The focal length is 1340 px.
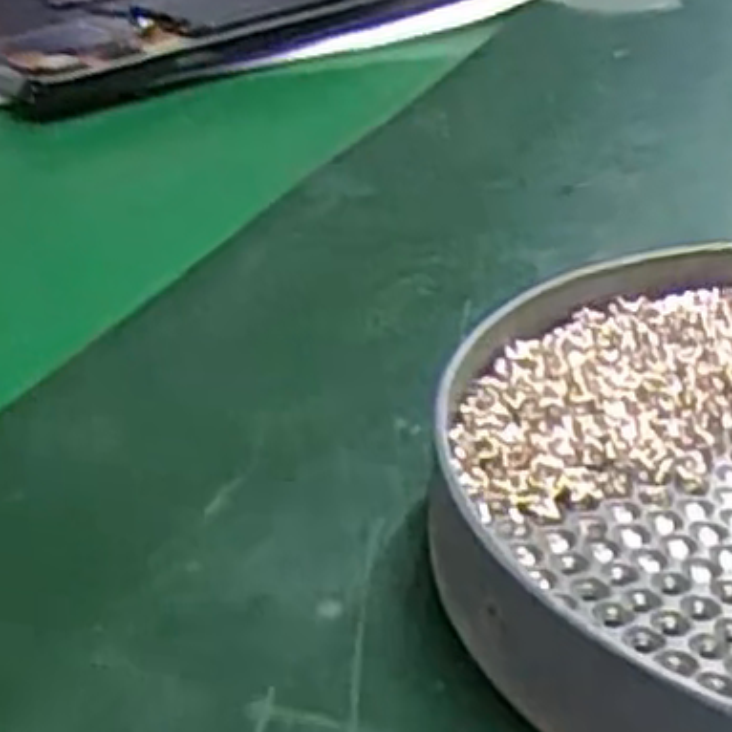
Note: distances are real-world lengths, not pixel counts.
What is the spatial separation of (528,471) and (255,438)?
47 mm

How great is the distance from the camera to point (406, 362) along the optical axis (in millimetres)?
219

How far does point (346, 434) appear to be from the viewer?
203 mm

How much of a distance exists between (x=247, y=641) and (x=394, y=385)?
2.56 inches

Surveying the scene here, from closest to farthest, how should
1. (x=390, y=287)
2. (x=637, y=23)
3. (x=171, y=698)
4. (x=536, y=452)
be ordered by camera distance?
(x=171, y=698)
(x=536, y=452)
(x=390, y=287)
(x=637, y=23)

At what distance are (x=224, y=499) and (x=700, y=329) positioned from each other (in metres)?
0.078

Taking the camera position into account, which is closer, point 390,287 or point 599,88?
point 390,287

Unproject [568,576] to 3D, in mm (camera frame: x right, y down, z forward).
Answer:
(24, 25, 158)

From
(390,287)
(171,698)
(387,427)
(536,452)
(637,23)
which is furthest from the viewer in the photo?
(637,23)

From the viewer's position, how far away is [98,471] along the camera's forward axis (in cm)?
18.9

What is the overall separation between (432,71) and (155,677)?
294 mm

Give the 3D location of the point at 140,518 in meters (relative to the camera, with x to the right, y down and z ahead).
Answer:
(-0.030, 0.021, 0.181)

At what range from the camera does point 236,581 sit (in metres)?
0.169

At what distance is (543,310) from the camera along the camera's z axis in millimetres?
201

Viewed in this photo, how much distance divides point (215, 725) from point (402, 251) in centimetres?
12.8

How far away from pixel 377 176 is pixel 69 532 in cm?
13.3

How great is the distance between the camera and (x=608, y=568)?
16.0 centimetres

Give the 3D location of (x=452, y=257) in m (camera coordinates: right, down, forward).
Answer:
(0.016, -0.020, 0.255)

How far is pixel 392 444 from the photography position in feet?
0.652

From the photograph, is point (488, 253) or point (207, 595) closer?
point (207, 595)

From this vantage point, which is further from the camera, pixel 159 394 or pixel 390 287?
pixel 390 287

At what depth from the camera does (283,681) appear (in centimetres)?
15.3

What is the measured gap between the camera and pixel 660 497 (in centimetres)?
17.2
